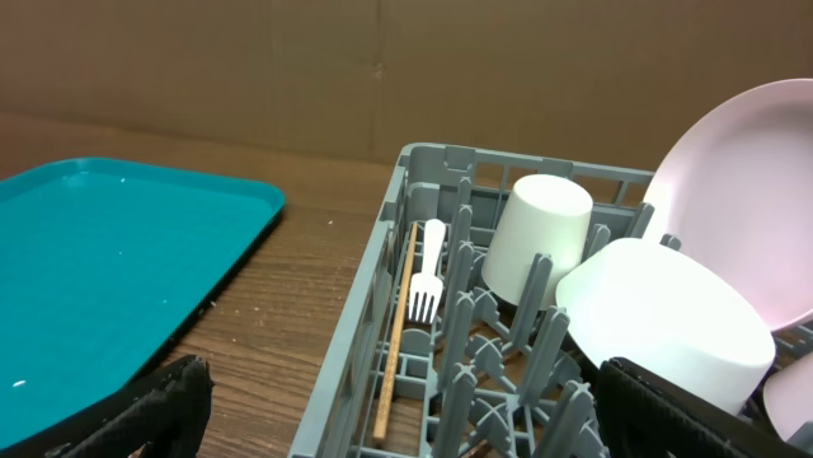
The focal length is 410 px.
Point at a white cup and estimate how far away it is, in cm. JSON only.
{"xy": [543, 224], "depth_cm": 28.6}
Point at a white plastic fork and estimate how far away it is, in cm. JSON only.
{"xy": [424, 285], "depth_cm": 32.2}
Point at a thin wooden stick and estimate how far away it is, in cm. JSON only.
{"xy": [388, 386], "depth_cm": 25.9}
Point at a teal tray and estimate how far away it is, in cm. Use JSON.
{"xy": [128, 235], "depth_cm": 40.3}
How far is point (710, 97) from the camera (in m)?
0.505
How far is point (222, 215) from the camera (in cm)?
45.0
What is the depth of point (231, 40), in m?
0.563
